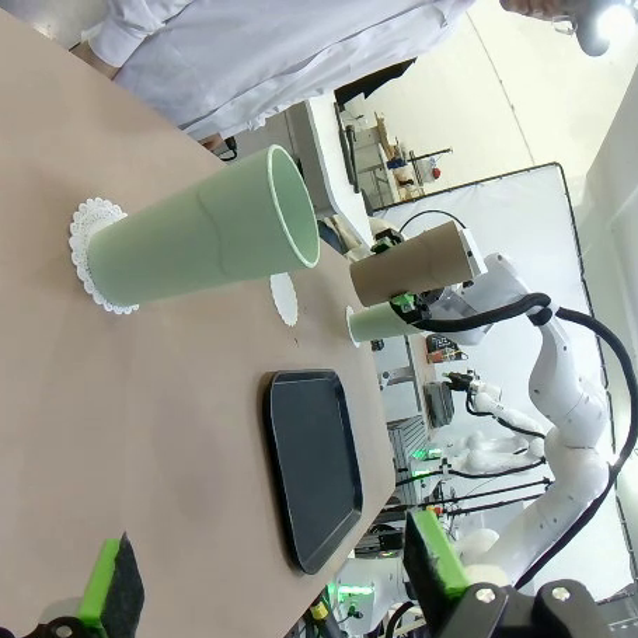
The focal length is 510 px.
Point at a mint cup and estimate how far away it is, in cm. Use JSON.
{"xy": [205, 234], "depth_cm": 31.9}
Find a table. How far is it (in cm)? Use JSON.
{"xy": [48, 421], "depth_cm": 29.8}
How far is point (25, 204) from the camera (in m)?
0.310
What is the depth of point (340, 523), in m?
0.756
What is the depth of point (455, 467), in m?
2.490
